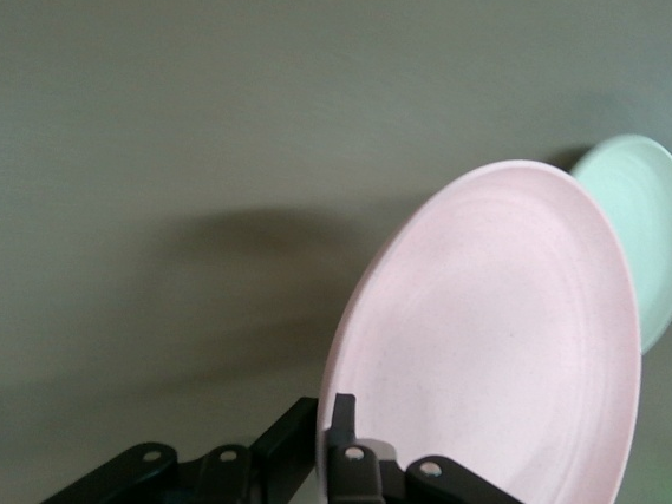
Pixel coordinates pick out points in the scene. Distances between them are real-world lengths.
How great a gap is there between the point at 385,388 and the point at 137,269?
0.149m

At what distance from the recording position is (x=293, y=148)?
0.274m

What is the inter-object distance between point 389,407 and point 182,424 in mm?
143

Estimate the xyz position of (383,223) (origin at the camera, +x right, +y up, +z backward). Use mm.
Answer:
(32, 19, -305)

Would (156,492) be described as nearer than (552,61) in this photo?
Yes

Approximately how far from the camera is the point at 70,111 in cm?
22.7

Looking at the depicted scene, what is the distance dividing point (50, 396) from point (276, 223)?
0.150 metres

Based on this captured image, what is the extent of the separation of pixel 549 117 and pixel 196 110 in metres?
0.264

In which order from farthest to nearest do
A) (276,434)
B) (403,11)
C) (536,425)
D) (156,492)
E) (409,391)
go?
1. (403,11)
2. (536,425)
3. (409,391)
4. (276,434)
5. (156,492)

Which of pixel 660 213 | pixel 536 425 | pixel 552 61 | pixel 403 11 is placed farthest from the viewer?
pixel 660 213

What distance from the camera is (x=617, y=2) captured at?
36.8cm

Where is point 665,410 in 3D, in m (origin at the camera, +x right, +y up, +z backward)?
(0.350, -0.168, -0.468)

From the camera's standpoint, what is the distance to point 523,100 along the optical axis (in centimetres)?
34.1

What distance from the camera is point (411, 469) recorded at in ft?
0.361

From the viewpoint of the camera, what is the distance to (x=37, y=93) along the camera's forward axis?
221mm

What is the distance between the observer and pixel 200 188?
0.838 feet

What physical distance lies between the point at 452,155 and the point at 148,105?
19.7cm

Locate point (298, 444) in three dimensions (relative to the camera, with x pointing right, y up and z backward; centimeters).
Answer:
(-1.1, -5.7, -13.4)

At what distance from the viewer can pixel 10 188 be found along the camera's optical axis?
220mm

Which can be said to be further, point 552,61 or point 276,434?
point 552,61

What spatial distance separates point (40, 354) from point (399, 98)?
0.829 ft

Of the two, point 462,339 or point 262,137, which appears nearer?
point 462,339

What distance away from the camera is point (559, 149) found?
36.1cm
